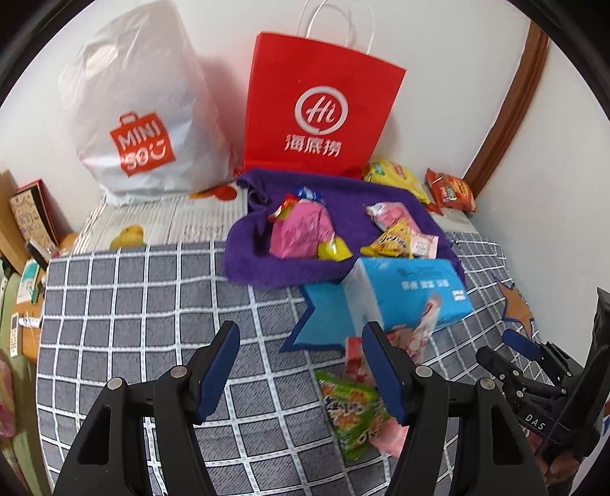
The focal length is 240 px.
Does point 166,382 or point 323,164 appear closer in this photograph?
point 166,382

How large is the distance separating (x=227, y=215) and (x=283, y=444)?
30.5 centimetres

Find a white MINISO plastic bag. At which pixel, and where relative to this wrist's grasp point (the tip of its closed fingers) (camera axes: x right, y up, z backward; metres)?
(141,115), offset (-0.204, 0.228, -0.072)

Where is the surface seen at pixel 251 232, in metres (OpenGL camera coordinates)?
(-0.057, 0.038, -0.268)

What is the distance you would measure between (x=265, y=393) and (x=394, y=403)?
6.21 inches

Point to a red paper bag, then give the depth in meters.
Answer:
[320,111], 0.307 meters

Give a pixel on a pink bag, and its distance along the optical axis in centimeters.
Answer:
[301, 233], 25.1 centimeters

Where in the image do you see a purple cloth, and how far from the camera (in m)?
[252, 263], 0.244 m

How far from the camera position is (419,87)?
35.9 cm

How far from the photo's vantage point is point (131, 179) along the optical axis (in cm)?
27.3

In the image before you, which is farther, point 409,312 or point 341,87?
point 341,87

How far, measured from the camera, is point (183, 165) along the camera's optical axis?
292 mm

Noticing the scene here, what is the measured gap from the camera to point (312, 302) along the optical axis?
26.6 centimetres

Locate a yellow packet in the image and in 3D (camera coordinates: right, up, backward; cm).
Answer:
(393,240), at (12.4, 3.2, -29.6)

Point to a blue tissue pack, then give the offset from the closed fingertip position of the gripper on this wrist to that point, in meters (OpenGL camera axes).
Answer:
[412,290], offset (0.121, 0.007, -0.102)

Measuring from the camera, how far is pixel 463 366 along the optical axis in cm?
24.3

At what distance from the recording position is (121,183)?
0.271 meters

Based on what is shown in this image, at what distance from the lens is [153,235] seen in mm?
282

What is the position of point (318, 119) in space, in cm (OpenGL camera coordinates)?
(2.9, 22.9, -31.9)

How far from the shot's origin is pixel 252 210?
0.301 m

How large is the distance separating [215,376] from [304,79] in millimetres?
361

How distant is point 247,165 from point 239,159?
0.185ft

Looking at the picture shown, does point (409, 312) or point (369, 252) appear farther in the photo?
point (369, 252)
